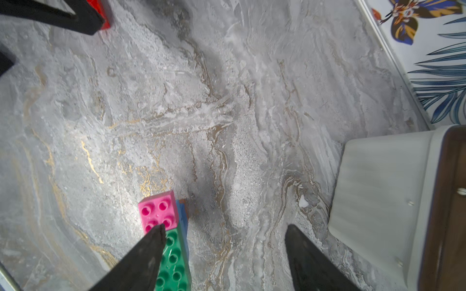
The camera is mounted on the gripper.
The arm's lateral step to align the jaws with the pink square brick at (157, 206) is 66 mm to the left.
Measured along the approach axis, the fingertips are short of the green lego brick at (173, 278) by 19 mm.
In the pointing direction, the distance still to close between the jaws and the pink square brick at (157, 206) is 50 mm.
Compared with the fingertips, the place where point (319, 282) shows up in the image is lower.
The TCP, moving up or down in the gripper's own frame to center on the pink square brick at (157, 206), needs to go 32 mm down.
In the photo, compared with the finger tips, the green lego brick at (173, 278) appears lower.
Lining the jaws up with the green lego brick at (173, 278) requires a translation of 49 mm to the left and 83 mm down.
